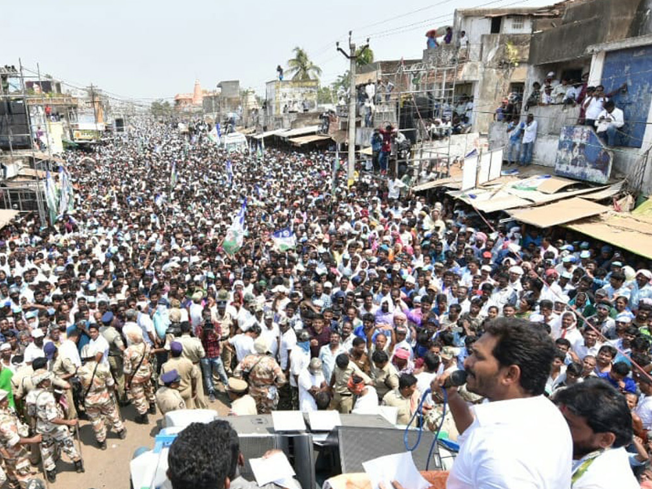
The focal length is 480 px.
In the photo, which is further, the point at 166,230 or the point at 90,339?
the point at 166,230

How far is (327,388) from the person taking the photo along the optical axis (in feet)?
17.0

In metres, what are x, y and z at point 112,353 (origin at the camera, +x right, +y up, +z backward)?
(-2.77, -1.41, -6.27)

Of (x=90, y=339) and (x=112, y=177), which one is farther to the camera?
(x=112, y=177)

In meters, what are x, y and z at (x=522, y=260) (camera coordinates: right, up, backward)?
(3.63, -0.30, -8.78)

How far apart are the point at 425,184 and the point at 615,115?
583cm

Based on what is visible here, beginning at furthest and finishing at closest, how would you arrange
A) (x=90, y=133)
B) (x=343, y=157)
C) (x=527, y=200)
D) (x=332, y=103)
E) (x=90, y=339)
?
(x=332, y=103) > (x=90, y=133) > (x=343, y=157) > (x=527, y=200) > (x=90, y=339)

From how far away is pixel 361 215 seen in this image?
1299cm

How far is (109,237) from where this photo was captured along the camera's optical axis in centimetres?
1220

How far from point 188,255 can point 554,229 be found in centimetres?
808

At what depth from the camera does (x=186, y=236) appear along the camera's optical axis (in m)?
12.3

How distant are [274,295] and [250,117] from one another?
51.8m

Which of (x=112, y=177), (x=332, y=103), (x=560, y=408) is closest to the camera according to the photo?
(x=560, y=408)

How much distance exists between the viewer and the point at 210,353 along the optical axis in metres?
6.59

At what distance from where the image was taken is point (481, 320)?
6.38 metres

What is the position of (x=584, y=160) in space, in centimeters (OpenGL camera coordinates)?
(664, 215, -1223)

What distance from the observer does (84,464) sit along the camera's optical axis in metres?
5.57

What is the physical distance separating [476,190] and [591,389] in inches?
486

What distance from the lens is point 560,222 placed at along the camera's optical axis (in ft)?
31.9

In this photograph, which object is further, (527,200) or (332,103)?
(332,103)

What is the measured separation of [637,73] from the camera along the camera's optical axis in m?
11.2

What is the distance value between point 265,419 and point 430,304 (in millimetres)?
4495

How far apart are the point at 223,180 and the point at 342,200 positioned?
26.1 feet
